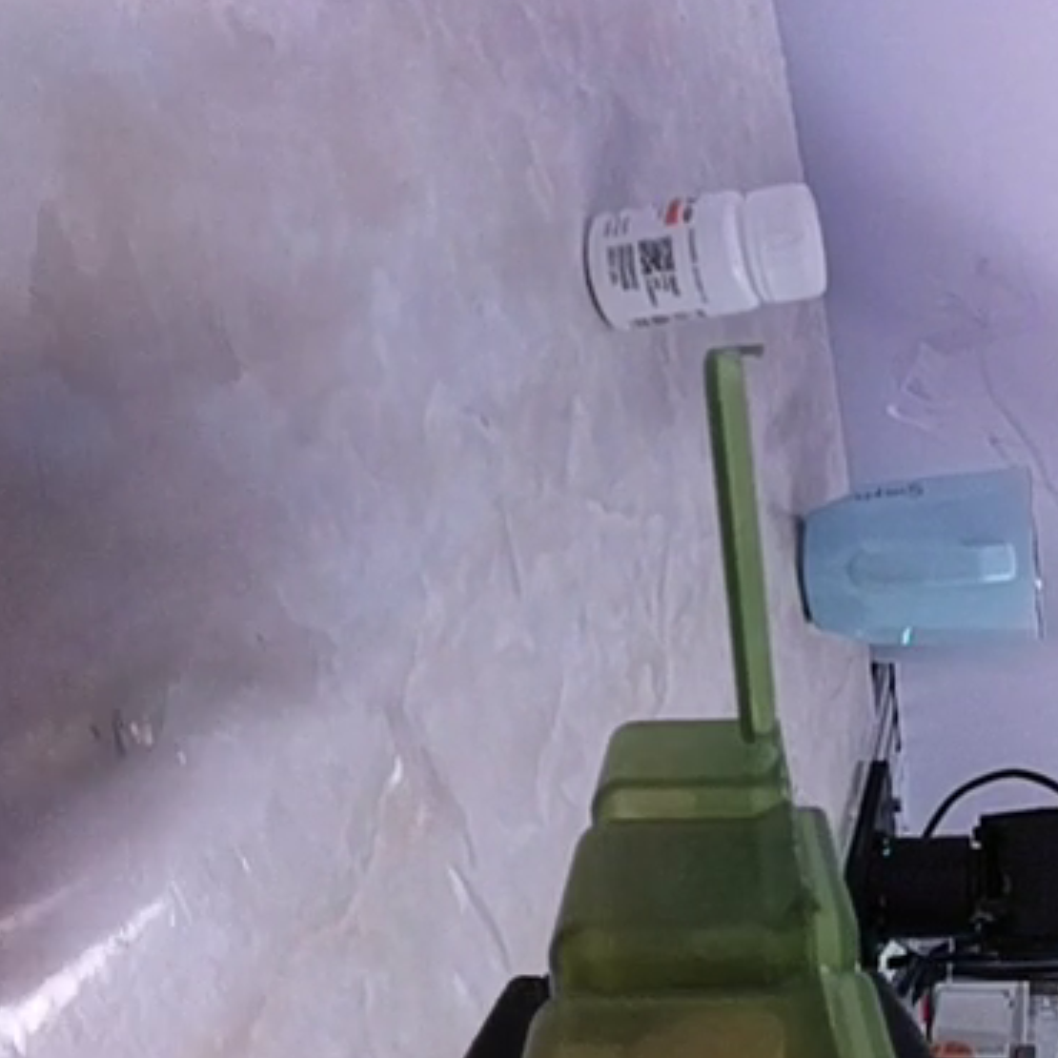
[request] What is the true length of the white cap, not its size in pixels, in inches?
[reply] 1.2 inches.
[request] For a two-finger grasp, how wide is the white bottle, in inches?
[reply] It measures about 1.2 inches.
[request] Give an estimate of the overall length of the white bottle. (in inches)
[reply] Maybe 2.4 inches.
